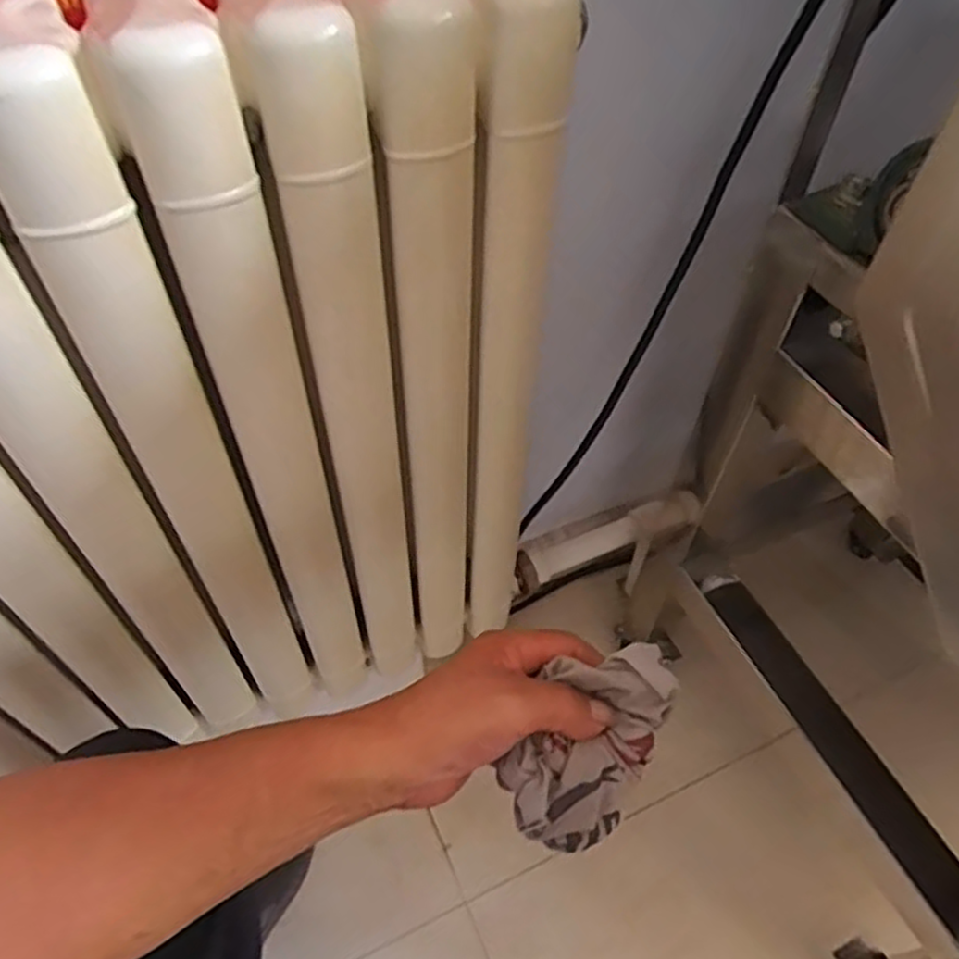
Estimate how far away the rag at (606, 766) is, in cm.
38.9
